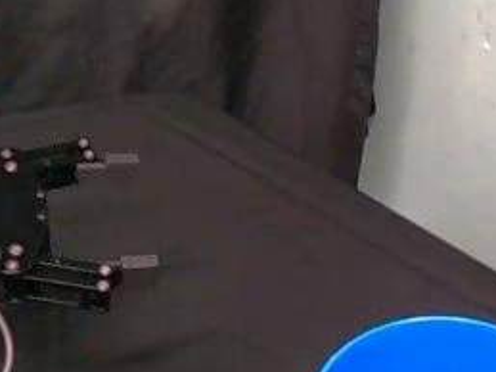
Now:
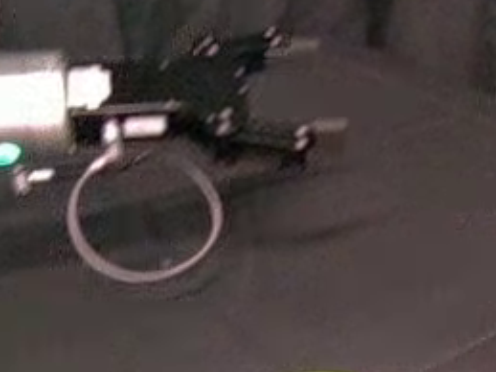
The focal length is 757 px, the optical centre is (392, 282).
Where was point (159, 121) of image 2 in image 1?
out of view
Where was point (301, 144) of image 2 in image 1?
[104, 285]
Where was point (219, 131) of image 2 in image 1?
[7, 268]
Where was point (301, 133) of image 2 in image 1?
[105, 271]
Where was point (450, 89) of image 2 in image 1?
[303, 171]
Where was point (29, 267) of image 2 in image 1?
out of view
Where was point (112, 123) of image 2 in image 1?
out of view
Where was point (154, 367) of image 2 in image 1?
out of view
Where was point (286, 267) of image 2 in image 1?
out of view
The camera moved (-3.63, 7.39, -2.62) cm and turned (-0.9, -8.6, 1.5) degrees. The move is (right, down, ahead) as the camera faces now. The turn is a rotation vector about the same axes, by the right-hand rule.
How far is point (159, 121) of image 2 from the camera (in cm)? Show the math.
In image 1: out of view, so can't triangulate
Depth ≈ 41.4 cm
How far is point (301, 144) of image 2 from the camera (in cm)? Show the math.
In image 1: (104, 285)
Lens distortion: small
With the camera's turn undone = (104, 285) rotated by (0.9, 8.6, -1.5) degrees = (228, 279)
Parallax in y = 279 - 144 = 135 px
Pixels from centre = 279 - 282 = -3 px
Depth = (focal length × move down - pixels from centre × move ahead) / parallax = (757 × 7.39 - (-3) × (-2.62)) / 135 = (5594.23 - 7.86) / 135 = 5586.37 / 135 = 41.4 cm
